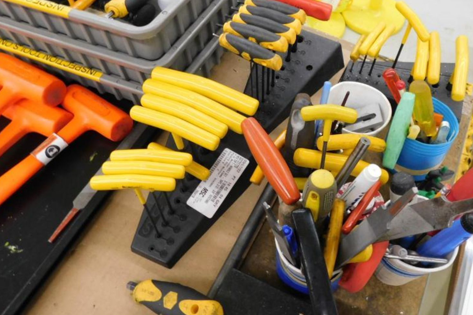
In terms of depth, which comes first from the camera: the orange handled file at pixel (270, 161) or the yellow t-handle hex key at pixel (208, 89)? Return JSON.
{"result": "orange handled file"}
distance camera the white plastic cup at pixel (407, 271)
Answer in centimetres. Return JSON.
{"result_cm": 42.6}
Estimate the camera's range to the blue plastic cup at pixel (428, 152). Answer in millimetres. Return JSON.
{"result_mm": 498}
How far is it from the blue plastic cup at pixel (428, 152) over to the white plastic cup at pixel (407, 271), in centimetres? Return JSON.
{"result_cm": 14.0}
